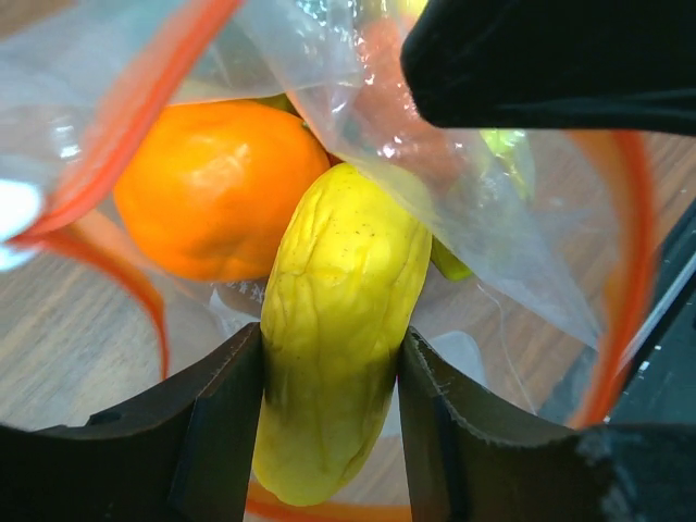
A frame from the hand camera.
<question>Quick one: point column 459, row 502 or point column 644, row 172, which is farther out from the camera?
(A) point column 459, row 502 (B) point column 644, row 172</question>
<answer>B</answer>
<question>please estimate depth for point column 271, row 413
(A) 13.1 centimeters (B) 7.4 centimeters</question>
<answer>A</answer>
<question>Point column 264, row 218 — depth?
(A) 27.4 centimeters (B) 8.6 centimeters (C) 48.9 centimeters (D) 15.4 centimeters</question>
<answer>D</answer>
